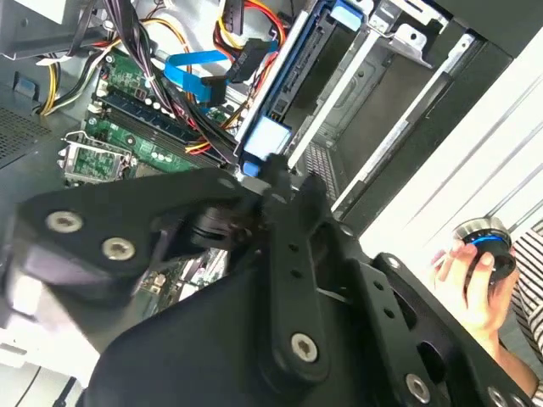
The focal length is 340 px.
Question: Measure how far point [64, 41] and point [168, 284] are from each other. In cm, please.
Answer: 30.5 centimeters

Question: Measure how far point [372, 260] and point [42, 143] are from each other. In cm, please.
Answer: 33.0 centimeters

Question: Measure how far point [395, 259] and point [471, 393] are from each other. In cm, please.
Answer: 4.9 centimeters

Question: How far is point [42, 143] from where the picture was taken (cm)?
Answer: 31.7 centimeters

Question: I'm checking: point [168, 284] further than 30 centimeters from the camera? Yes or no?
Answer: yes

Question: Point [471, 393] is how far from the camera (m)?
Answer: 0.077 meters

